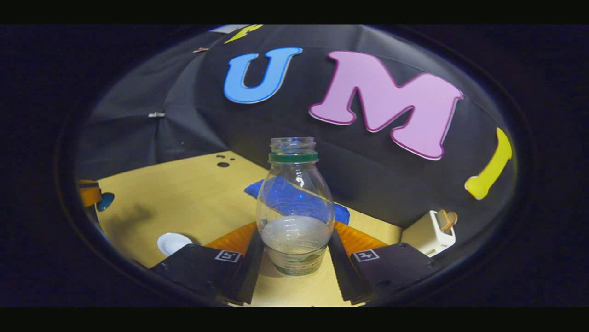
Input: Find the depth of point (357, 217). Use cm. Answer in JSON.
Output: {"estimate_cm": 44.6}
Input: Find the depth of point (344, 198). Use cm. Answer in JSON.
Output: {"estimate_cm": 47.9}
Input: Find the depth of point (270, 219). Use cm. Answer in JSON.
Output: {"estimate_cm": 10.5}
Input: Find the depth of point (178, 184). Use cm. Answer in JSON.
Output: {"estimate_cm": 38.9}
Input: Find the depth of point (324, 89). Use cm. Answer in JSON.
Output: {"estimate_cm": 34.3}
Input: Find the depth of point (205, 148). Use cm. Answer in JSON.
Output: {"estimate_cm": 68.3}
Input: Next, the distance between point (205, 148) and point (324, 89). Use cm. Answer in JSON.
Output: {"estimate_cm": 64.2}
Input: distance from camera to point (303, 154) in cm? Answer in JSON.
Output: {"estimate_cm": 9.9}
